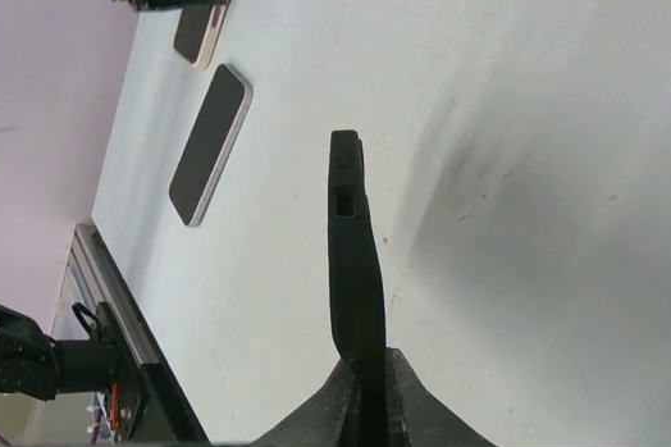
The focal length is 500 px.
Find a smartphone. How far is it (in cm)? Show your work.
Position in the image: (226, 104)
Edge pixels: (180, 215), (238, 74)
Apparent size = √((238 − 180)² + (215 − 74)²) = 152 px
Real size ≈ 14.7 cm
Depth = focal length × real size ÷ apparent size = 500 × 14.7 ÷ 152 = 48.4 cm
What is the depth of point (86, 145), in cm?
74.2
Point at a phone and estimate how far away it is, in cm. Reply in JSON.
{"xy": [195, 40], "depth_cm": 49.5}
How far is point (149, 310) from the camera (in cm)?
56.7
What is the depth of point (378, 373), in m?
0.118
